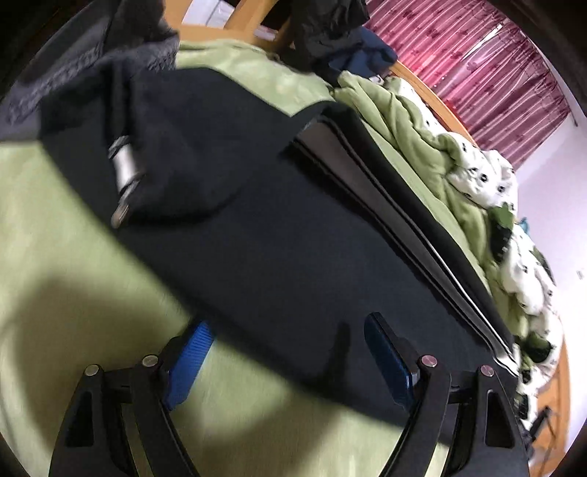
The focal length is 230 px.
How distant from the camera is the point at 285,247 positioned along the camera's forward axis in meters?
0.13

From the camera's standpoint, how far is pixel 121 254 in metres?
0.08

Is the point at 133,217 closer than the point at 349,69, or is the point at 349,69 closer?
the point at 133,217

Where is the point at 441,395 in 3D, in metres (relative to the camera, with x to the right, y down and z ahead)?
(0.046, 0.043, 0.047)

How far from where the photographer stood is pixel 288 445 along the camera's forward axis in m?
0.07

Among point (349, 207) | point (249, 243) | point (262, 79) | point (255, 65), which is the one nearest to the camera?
point (249, 243)

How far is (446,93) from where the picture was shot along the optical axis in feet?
4.22

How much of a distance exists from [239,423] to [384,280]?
139mm

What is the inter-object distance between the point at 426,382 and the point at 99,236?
14.1 centimetres

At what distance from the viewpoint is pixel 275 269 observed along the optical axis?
120mm

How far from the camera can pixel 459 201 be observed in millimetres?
525

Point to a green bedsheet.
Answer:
(66, 264)

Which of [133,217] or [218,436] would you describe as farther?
[133,217]

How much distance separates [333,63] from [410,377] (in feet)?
2.68

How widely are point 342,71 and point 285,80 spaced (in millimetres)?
289

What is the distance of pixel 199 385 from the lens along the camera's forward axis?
0.07 meters

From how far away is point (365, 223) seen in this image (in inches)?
7.26

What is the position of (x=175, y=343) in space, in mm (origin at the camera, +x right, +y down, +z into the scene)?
(-43, 33, 72)
